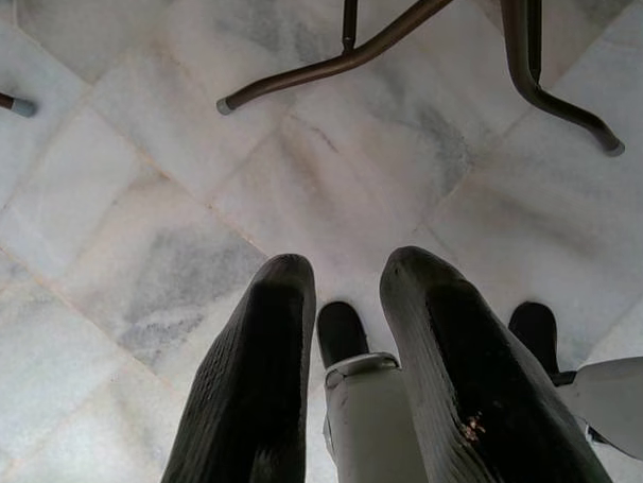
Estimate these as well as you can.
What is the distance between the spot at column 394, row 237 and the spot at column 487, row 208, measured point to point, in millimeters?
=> 158 mm
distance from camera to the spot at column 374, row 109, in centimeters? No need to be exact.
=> 71 cm
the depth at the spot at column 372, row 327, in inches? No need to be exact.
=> 27 in
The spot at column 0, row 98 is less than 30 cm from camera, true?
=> no
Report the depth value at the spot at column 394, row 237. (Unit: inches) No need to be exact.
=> 27 in
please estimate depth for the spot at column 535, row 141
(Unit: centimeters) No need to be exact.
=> 70 cm
